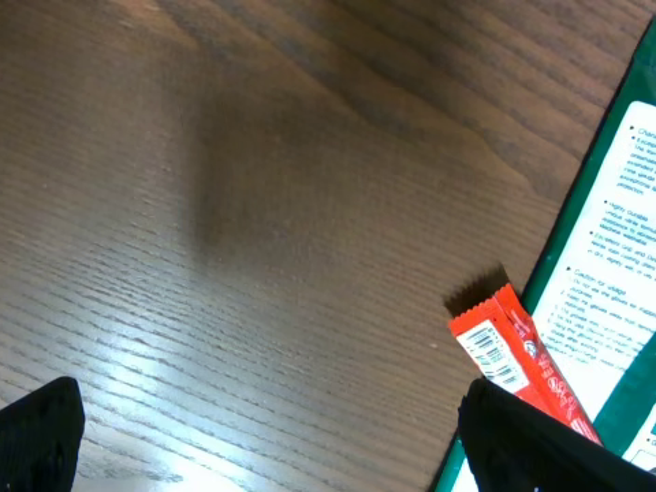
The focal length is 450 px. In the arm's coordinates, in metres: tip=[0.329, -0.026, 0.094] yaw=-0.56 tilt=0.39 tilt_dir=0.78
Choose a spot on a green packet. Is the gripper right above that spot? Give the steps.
Green packet: pixel (612, 295)
Spot straight below the gripper: (245, 304)
Gap right in the picture: about 0.161 m
Gap up in the picture: about 0.007 m
Picture right, in the arm's axes = (cos(yaw), sin(yaw)) = (cos(-0.56), sin(-0.56)) = (0.847, -0.531)
Picture up, in the arm's axes = (-sin(yaw), cos(yaw)) = (0.531, 0.847)
Move = gap right * picture right + gap up * picture up = 0.161 * (0.847, -0.531) + 0.007 * (0.531, 0.847) = (0.140, -0.080) m
Target = tip + move = (0.329, -0.026) + (0.140, -0.080) = (0.469, -0.106) m
Length of the move = sqrt(0.140^2 + (-0.080)^2) = 0.161 m
Lined up (within 0.02 m)? 0.161 >= 0.02, so no
